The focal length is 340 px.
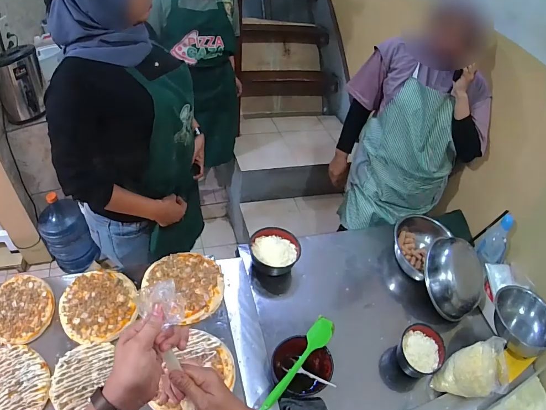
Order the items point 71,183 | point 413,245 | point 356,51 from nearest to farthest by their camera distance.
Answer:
point 71,183
point 413,245
point 356,51

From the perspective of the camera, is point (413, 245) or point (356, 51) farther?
point (356, 51)

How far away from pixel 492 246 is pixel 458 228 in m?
0.21

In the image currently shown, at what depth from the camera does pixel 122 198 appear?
0.72m

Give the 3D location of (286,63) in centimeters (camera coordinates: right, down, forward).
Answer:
(14.0, -96.7, 219.8)

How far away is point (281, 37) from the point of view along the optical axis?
2066 mm

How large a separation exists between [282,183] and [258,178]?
140mm

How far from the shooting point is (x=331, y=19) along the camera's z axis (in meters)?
1.87

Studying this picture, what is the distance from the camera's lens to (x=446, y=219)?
49.01 inches

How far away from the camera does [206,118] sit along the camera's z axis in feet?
4.73

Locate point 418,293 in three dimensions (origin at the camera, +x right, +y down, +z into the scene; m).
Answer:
(0.490, 0.263, 1.016)

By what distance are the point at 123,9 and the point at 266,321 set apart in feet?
2.64

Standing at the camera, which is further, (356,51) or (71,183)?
(356,51)

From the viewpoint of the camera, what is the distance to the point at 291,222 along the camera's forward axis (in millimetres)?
1675

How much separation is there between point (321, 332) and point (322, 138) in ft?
4.57

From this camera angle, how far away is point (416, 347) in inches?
29.72

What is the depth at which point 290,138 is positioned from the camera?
191.3 cm

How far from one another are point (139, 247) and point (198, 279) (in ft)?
0.82

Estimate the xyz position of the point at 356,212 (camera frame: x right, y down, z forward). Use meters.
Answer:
(0.310, 0.020, 1.228)

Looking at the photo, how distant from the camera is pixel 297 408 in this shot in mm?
649

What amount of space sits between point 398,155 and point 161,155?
773mm

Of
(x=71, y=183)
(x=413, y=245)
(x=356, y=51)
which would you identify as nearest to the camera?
(x=71, y=183)
